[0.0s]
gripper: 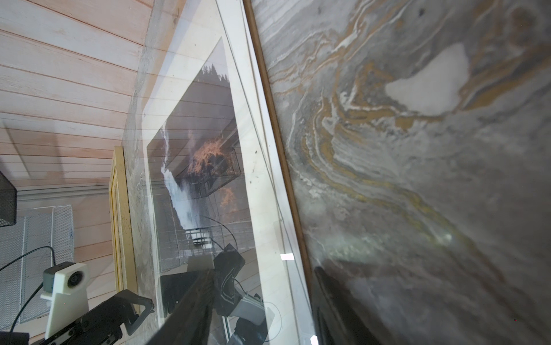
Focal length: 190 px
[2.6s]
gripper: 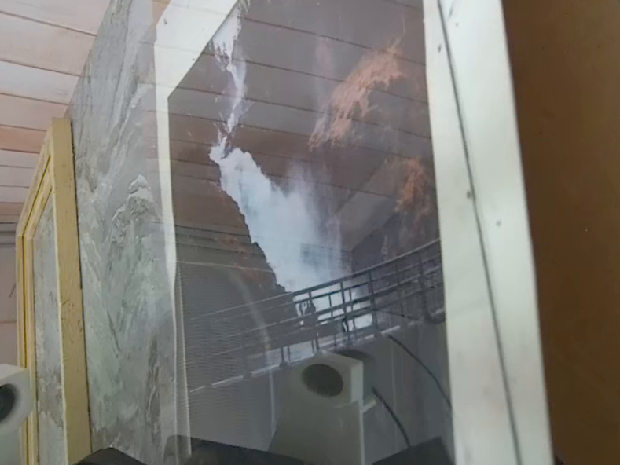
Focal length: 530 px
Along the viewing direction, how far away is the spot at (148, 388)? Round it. Roughly 41 cm from the viewpoint.
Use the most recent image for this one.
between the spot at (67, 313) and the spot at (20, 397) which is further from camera It would be the spot at (67, 313).
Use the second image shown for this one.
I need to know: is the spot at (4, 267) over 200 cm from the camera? no
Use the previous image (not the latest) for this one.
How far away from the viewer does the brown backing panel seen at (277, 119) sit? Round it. The depth is 11 cm.
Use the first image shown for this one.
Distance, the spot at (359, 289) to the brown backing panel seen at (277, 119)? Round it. Somewhere around 9 cm.
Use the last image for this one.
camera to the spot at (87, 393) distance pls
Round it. 57 cm or so.
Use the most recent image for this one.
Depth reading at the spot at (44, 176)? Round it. The spot at (44, 176) sits about 73 cm away.
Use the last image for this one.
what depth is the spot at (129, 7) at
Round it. It's about 45 cm away.
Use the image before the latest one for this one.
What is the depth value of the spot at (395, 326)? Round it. Roughly 7 cm.
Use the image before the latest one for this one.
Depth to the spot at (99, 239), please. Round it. About 82 cm.
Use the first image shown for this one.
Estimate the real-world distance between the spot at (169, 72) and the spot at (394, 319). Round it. About 29 cm apart.
